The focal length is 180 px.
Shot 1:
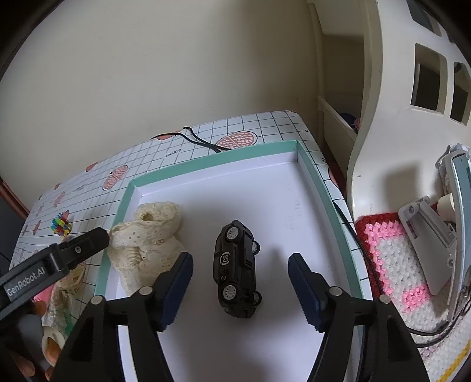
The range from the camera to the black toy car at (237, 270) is 12cm.
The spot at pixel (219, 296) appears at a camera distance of 11cm.
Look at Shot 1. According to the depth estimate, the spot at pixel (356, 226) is 16cm from the camera.
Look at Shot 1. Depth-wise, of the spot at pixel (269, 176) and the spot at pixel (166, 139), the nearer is the spot at pixel (269, 176).
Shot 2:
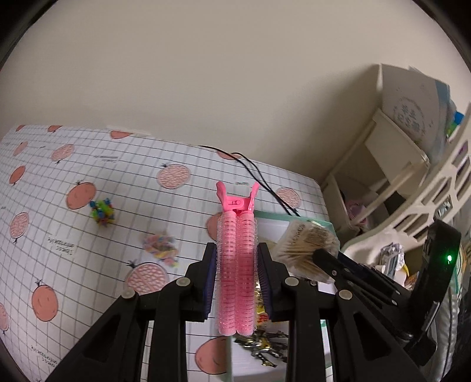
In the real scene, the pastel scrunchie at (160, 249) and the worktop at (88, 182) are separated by 21cm, point to point.
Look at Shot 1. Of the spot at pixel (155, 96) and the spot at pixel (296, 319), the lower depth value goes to the spot at pixel (296, 319).
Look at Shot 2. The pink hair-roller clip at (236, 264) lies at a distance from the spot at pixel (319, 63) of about 45cm.
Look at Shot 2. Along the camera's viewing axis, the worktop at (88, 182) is 27cm out.
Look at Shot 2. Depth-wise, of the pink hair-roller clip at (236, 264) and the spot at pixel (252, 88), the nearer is the pink hair-roller clip at (236, 264).
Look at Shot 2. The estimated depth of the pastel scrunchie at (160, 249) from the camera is 26cm.
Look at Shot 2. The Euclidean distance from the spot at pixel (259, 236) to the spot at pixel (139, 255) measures 21cm.
